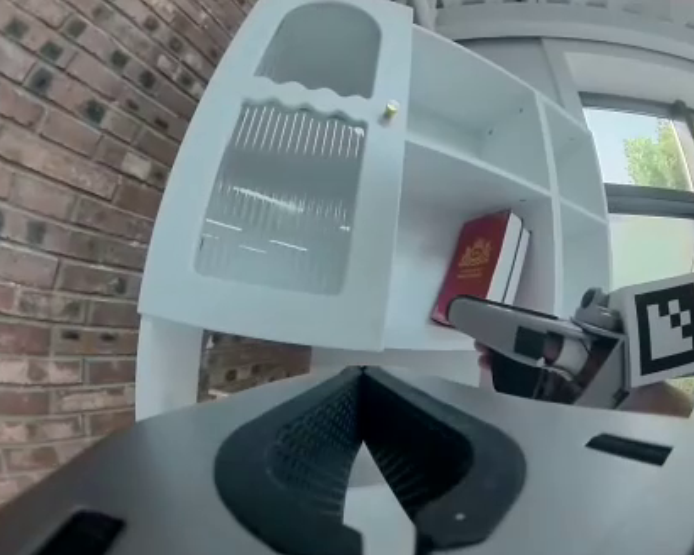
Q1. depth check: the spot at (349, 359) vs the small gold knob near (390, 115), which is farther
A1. The spot at (349, 359) is more distant.

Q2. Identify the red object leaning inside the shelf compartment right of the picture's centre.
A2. a red book

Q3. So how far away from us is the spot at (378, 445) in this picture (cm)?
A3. Its depth is about 9.9 cm.

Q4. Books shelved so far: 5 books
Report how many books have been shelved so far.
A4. 5 books

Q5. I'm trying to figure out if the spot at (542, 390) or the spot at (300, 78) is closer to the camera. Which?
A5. It's the spot at (542, 390).

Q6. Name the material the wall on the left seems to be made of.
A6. brick

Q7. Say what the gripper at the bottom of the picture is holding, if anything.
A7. nothing

